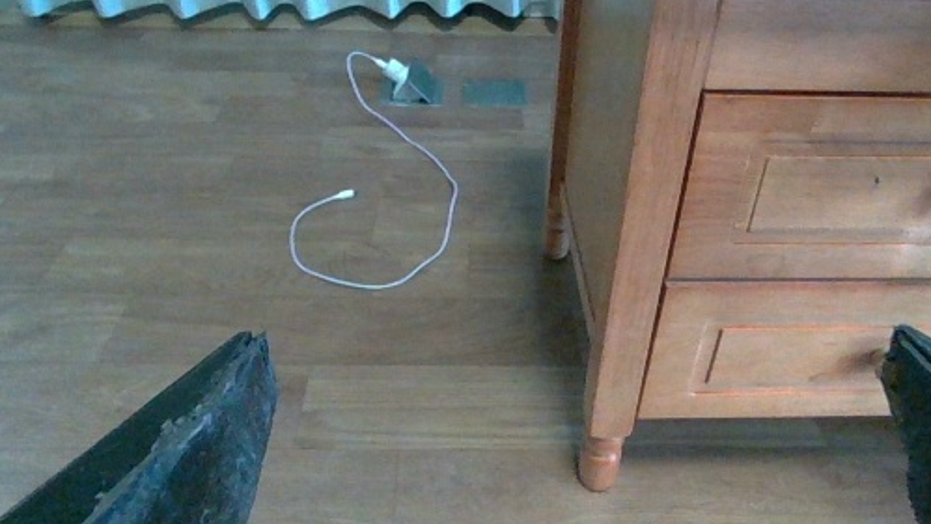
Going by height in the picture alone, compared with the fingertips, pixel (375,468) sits lower.
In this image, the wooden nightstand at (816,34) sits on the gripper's right.
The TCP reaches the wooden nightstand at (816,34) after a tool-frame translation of 179 mm right, 56 mm down and 347 mm forward.
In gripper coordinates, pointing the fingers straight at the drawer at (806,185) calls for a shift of 200 mm right and 161 mm down.
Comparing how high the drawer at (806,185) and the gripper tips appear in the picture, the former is higher.
